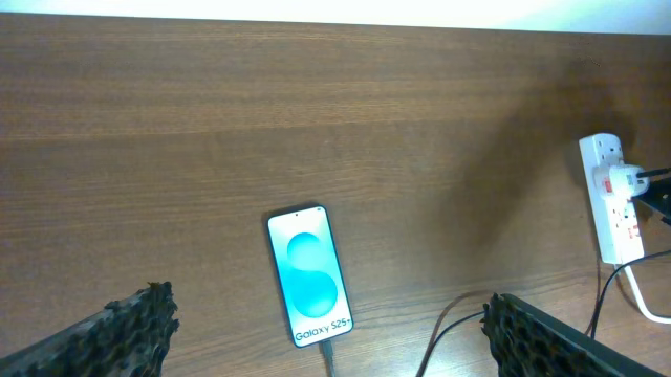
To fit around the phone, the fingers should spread 3 in.
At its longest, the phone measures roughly 6 in.
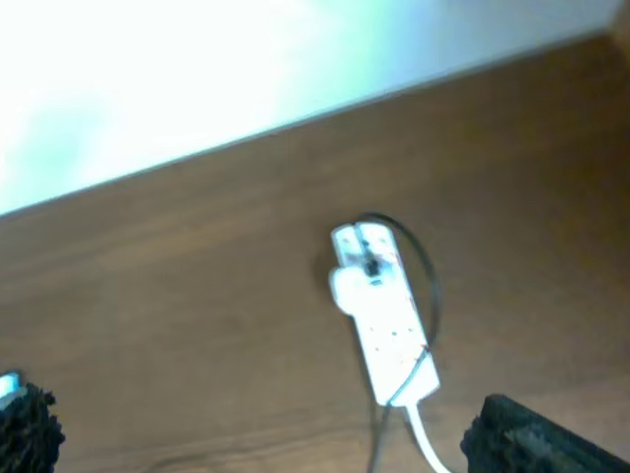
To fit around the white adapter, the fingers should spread 3 in.
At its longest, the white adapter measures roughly 8 in.
